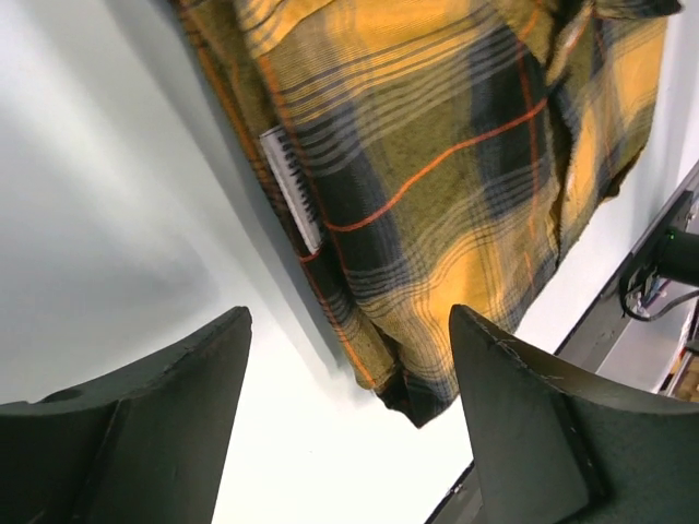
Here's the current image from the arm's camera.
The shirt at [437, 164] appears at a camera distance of 15.7 centimetres.
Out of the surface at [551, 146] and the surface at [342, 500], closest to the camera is the surface at [551, 146].
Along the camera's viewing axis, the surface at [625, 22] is 22.8 centimetres out.
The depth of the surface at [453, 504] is 35.8 centimetres.
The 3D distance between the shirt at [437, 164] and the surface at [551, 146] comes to 7.3 centimetres.
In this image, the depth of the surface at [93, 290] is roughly 12.6 centimetres.
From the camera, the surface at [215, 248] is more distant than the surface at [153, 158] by 2.2 centimetres.
